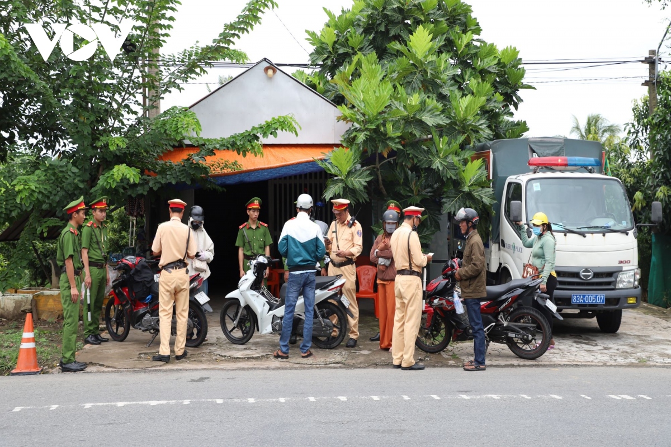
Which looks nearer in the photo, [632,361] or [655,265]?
[632,361]

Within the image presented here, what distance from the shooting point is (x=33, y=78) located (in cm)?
888

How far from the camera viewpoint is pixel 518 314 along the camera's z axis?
25.7 ft

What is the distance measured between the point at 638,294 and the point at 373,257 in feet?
12.3

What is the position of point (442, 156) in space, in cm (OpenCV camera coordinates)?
(166, -105, 1012)

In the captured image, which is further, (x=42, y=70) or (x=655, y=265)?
(x=655, y=265)

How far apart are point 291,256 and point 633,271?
486 centimetres

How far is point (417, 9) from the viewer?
12.1 meters

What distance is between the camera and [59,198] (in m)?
9.34

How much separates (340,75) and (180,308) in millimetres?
5644

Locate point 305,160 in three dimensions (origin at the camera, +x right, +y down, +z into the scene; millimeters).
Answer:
(-485, -1029, 10555)

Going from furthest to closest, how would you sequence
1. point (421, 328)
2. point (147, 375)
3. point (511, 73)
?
point (511, 73) > point (421, 328) > point (147, 375)

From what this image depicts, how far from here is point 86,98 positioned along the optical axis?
9.69 metres

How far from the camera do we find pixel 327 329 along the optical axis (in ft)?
26.8

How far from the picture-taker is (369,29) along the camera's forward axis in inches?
495

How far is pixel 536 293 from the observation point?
8.12m

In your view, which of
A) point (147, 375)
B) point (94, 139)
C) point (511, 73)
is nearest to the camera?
point (147, 375)

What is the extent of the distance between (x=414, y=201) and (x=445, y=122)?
136cm

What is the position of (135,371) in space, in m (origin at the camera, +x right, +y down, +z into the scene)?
(-2.23, 1.65, 7.26)

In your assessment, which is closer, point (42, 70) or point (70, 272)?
point (70, 272)

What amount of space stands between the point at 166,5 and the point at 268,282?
16.1ft

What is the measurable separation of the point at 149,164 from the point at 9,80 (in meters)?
2.26

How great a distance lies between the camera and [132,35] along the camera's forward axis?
10.3 meters
